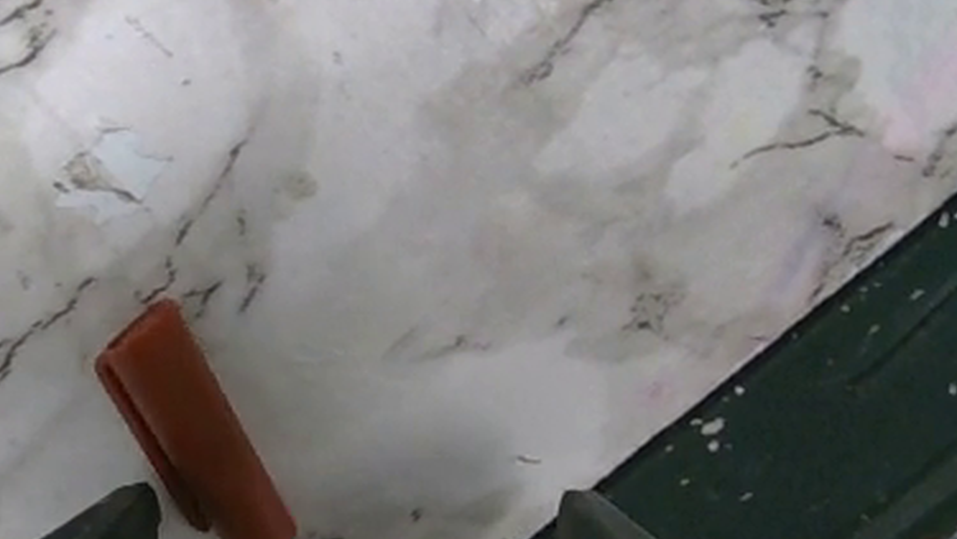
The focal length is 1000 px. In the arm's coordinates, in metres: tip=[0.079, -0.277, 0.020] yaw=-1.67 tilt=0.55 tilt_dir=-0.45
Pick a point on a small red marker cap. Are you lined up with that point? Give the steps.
Small red marker cap: pixel (156, 374)
Spot straight below the gripper: (345, 483)
Gap right in the image: about -0.027 m
Gap up in the image: about 0.021 m
Image right, in the arm's axes = (cos(yaw), sin(yaw)) = (cos(-1.67), sin(-1.67)) = (-0.099, -0.995)
Image up, in the arm's axes = (-sin(yaw), cos(yaw)) = (0.995, -0.099)
Move = gap right * image right + gap up * image up = -0.027 * (-0.099, -0.995) + 0.021 * (0.995, -0.099) = (0.024, 0.025) m
New position = tip + move = (0.079, -0.277) + (0.024, 0.025) = (0.103, -0.252) m
Distance to move = sqrt(0.024^2 + 0.025^2) = 0.035 m
Lined up (within 0.02 m)? 0.035 >= 0.02, so no
